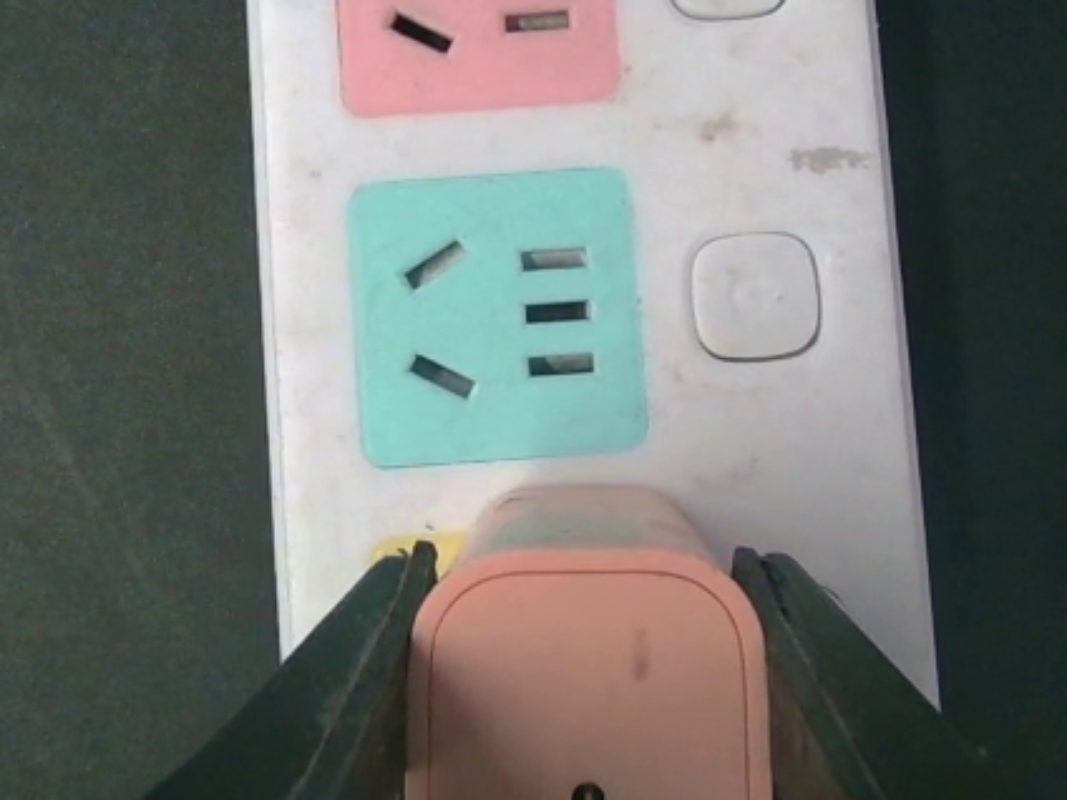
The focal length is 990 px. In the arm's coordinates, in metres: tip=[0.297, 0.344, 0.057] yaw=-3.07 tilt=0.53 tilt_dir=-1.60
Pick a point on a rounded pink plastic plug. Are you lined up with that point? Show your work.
Rounded pink plastic plug: at (580, 738)
Going straight down, the gripper lands at: (584, 604)
Offset right in the picture ≈ -0.001 m
Offset up in the picture ≈ -0.004 m
Picture right, in the arm's axes = (cos(yaw), sin(yaw)) = (cos(-3.07), sin(-3.07)) = (-0.997, -0.072)
Picture up, in the arm's axes = (-sin(yaw), cos(yaw)) = (0.072, -0.997)
Move = offset right * picture right + offset up * picture up = -0.001 * (-0.997, -0.072) + (-0.004) * (0.072, -0.997) = (0.001, 0.004) m
Target = tip + move = (0.297, 0.344) + (0.001, 0.004) = (0.298, 0.348) m
Distance to move = sqrt(0.001^2 + 0.004^2) = 0.004 m
Lined up (within 0.02 m)? 0.004 < 0.02, so yes
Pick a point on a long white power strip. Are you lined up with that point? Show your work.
Long white power strip: at (567, 109)
Going straight down, the gripper lands at: (584, 604)
Offset right in the picture ≈ 0.000 m
Offset up in the picture ≈ 0.054 m
Picture right, in the arm's axes = (cos(yaw), sin(yaw)) = (cos(-3.07), sin(-3.07)) = (-0.997, -0.072)
Picture up, in the arm's axes = (-sin(yaw), cos(yaw)) = (0.072, -0.997)
Move = offset right * picture right + offset up * picture up = 0.000 * (-0.997, -0.072) + 0.054 * (0.072, -0.997) = (0.004, -0.054) m
Target = tip + move = (0.297, 0.344) + (0.004, -0.054) = (0.301, 0.290) m
Distance to move = sqrt(0.004^2 + (-0.054)^2) = 0.054 m
Lined up (within 0.02 m)? 0.054 >= 0.02, so no
